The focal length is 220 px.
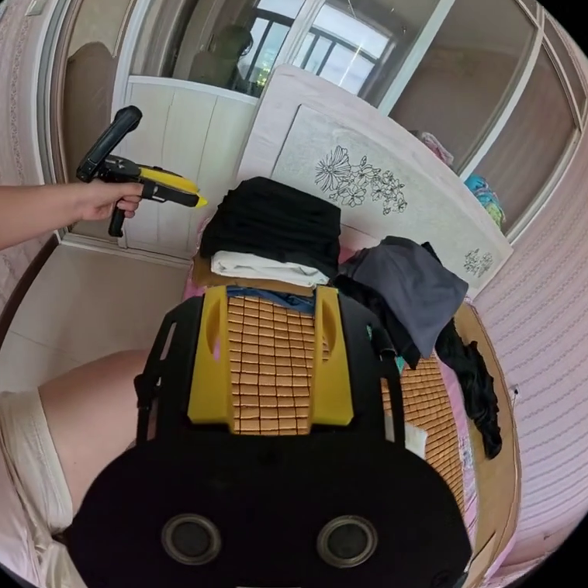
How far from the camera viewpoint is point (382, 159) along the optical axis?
0.631 meters

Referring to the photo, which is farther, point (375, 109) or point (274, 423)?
point (375, 109)

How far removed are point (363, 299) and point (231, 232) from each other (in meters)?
0.310

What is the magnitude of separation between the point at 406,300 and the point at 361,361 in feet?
1.346

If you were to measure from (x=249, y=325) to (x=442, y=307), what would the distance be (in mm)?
463

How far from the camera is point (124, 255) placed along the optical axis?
1.090 m

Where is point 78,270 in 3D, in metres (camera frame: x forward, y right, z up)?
(0.909, -1.319, 0.137)

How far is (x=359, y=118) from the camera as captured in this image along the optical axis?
0.527 m

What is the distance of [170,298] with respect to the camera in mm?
1126

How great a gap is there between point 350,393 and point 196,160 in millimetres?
915

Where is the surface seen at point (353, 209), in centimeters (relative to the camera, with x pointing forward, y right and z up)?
(76.1, 22.6, 31.0)

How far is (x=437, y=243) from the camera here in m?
0.951

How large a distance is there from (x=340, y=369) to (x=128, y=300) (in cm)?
131.4

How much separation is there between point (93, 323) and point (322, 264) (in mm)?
1200

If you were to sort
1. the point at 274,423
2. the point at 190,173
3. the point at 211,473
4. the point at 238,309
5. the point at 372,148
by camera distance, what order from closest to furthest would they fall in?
the point at 211,473, the point at 274,423, the point at 238,309, the point at 372,148, the point at 190,173

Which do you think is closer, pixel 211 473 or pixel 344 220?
pixel 211 473

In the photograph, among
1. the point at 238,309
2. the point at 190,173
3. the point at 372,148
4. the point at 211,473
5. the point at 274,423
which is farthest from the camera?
the point at 190,173

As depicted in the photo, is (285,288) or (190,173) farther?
(190,173)

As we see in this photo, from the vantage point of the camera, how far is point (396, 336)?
425 mm

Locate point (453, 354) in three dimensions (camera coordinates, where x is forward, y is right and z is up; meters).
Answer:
(0.773, 0.684, -0.259)

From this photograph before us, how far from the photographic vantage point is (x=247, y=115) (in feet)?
1.964

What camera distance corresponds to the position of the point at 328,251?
0.482 metres

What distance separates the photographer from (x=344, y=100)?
483mm
